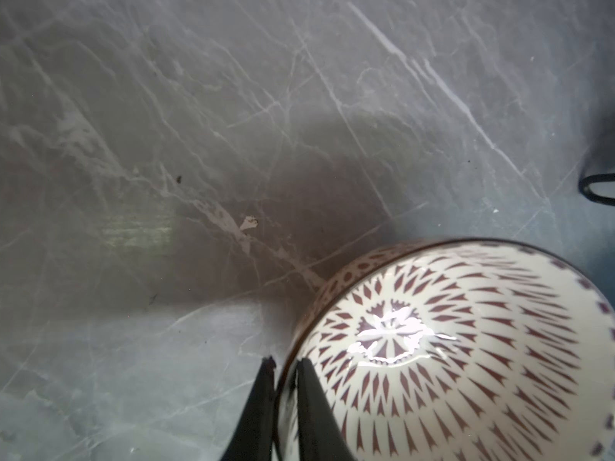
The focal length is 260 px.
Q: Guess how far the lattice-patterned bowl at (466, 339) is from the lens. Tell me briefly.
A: The lattice-patterned bowl at (466, 339) lies at roughly 13.2 cm from the camera.
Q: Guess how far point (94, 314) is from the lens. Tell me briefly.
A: Point (94, 314) lies at roughly 10.4 cm from the camera.
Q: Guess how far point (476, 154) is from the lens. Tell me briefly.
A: Point (476, 154) lies at roughly 13.7 cm from the camera.
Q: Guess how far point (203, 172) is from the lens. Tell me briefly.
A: Point (203, 172) lies at roughly 10.2 cm from the camera.
